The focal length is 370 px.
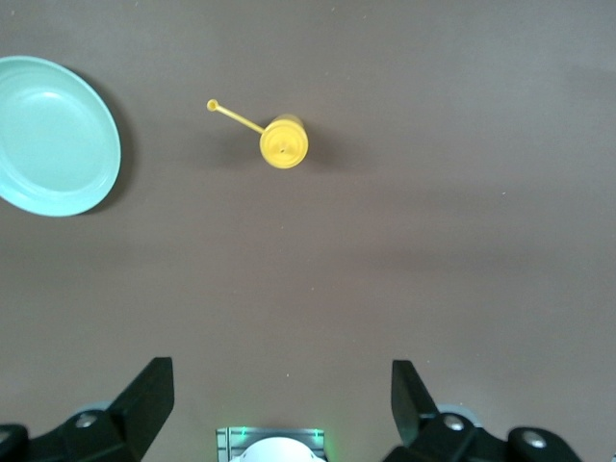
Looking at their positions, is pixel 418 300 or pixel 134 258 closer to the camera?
pixel 134 258

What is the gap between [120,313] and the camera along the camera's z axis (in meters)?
0.584

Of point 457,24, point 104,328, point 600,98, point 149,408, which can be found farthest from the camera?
point 104,328

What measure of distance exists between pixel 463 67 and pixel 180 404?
2.264ft

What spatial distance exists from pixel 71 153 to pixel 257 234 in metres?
0.273

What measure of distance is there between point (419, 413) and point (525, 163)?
1.718 feet

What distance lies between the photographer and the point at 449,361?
0.636m

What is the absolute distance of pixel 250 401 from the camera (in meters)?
0.648

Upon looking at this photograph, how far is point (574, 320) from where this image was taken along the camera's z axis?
62.0 cm

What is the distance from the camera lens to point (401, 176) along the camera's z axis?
53.0 centimetres

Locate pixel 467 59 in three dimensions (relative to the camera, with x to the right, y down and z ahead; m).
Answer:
(0.206, -0.228, 0.485)

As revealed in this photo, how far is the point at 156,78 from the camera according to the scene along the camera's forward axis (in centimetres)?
47.8

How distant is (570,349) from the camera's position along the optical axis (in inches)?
25.15

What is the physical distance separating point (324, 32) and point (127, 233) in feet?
1.281

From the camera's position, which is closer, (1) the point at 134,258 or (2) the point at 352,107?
(2) the point at 352,107

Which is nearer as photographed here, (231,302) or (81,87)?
(81,87)

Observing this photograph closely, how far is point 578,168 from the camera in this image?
53.7 centimetres

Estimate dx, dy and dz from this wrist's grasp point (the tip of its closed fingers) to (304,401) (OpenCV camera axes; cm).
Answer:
(0.1, 23.7, 48.8)

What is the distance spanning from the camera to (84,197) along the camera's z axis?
512 mm

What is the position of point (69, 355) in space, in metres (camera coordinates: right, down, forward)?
(-0.395, 0.201, 0.605)

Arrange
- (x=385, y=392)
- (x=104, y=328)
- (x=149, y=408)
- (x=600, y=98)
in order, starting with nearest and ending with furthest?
1. (x=149, y=408)
2. (x=600, y=98)
3. (x=104, y=328)
4. (x=385, y=392)

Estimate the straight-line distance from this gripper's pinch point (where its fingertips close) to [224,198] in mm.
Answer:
400

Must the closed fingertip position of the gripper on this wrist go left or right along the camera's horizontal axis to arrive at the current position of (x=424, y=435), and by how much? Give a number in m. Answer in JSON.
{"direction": "right", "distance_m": 0.042}

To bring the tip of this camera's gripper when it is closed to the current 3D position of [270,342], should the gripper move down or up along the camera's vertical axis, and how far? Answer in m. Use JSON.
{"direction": "down", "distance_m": 0.119}

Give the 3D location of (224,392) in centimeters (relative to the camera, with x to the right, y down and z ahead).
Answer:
(-14.8, 27.5, 64.0)

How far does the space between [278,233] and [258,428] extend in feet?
1.230

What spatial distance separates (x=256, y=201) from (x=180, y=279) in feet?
0.563
